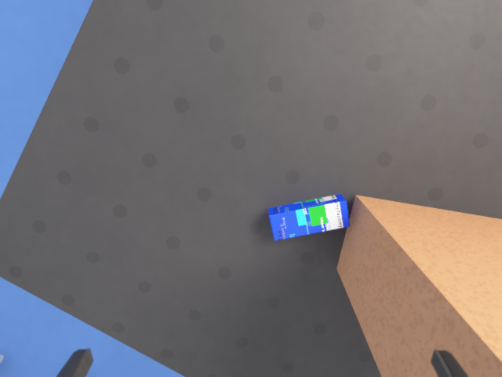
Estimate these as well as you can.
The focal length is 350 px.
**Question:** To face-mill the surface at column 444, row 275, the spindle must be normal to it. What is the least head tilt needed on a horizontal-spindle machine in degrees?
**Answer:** 0 deg

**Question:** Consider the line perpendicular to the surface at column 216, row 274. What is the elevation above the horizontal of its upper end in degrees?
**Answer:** 90 deg

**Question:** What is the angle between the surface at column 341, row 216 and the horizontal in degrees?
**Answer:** 0 deg

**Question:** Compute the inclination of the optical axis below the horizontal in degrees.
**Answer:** 74 deg

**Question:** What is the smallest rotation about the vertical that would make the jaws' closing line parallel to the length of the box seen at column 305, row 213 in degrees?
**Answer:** 12 deg

